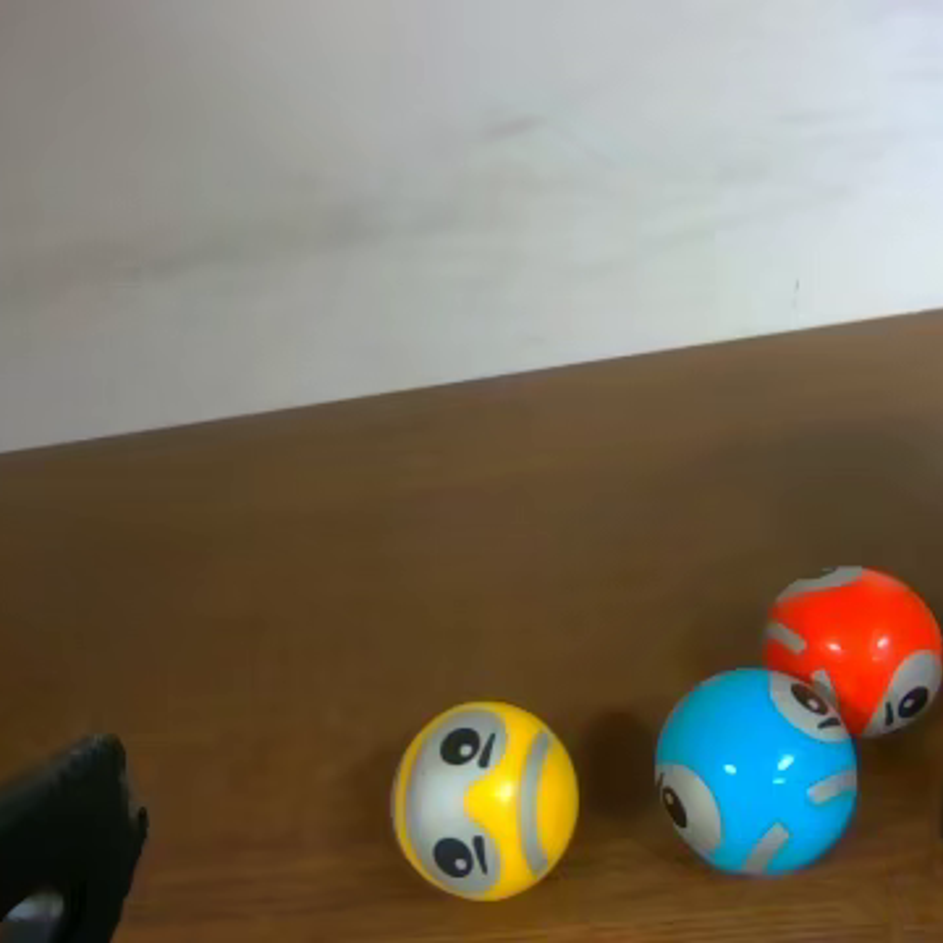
the blue ball seen at (753,771) width, estimated - 0.056 m
